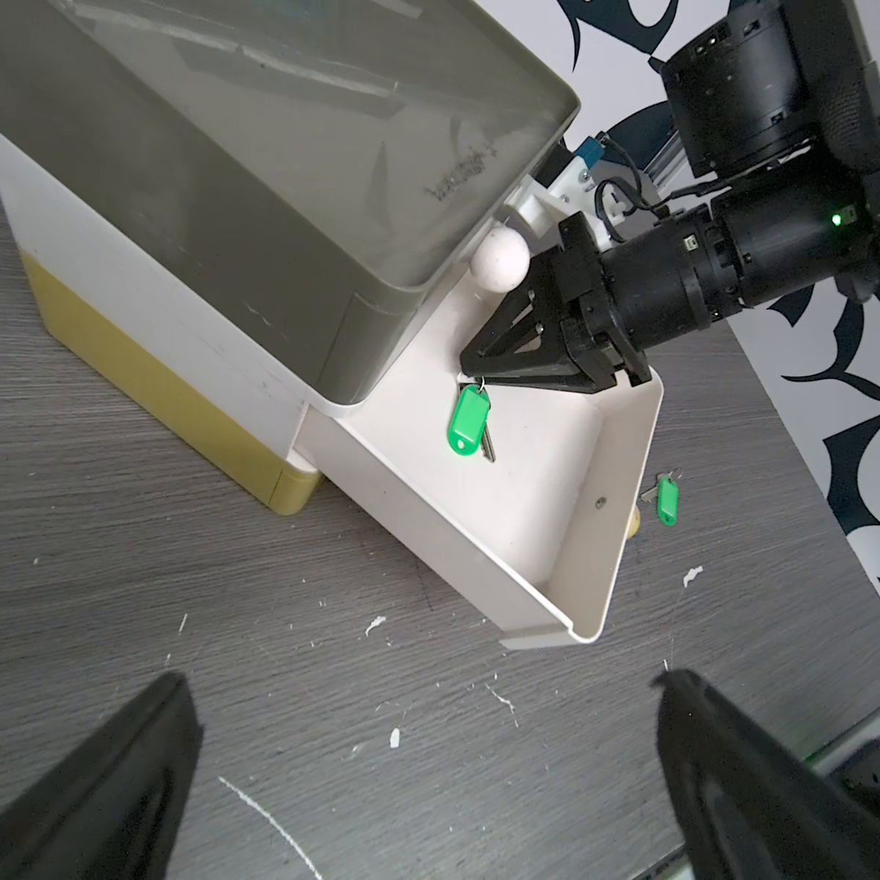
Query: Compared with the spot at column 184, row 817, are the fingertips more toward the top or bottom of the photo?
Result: top
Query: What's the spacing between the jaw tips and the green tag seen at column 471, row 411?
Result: around 9.0 inches
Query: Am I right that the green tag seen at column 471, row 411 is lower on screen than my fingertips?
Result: no
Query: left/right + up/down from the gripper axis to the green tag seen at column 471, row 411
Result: right: 1.3 inches, then down: 1.8 inches
